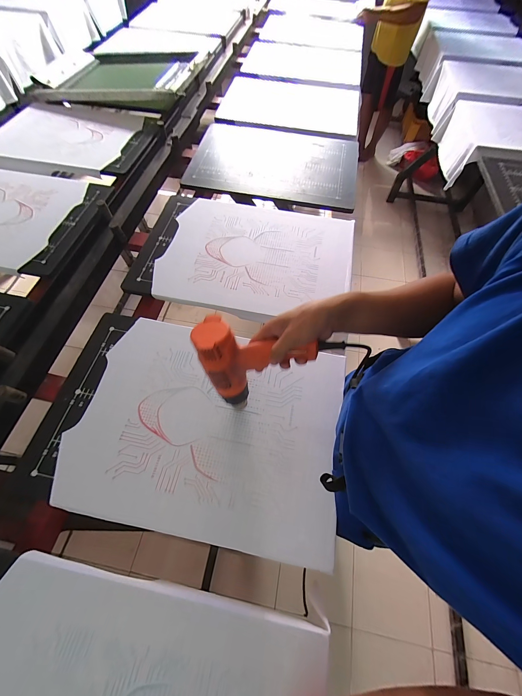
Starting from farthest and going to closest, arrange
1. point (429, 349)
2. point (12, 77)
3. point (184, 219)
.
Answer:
point (12, 77) > point (184, 219) > point (429, 349)

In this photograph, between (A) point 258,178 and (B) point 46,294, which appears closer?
(B) point 46,294

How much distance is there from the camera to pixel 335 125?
6.819 ft

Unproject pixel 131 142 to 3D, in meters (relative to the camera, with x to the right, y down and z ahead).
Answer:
(-0.504, -0.801, 1.016)

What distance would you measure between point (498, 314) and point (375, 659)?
147.3 centimetres

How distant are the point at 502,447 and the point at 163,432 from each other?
0.509 m

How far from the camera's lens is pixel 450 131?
1.314 m

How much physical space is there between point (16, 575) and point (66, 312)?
0.558 m

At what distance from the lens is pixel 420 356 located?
310 mm

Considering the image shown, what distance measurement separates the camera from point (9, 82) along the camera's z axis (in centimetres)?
165.1

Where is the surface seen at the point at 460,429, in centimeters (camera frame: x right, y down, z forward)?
(17.0, 7.0, 22.3)

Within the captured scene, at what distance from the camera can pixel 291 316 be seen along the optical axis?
365 millimetres

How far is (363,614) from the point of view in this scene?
111.1 centimetres

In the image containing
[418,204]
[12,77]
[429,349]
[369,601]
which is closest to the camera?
[429,349]

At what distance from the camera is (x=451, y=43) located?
1.598 m

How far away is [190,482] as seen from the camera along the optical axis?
0.483m

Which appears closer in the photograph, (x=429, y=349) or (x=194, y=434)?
(x=429, y=349)

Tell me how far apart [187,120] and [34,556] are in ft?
5.113

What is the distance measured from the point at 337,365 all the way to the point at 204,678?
0.555 meters

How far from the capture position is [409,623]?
1093mm

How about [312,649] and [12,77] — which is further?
[12,77]

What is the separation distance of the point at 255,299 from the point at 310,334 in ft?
1.139

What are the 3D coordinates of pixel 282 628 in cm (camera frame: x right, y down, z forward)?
(3.3, 42.6, 39.6)
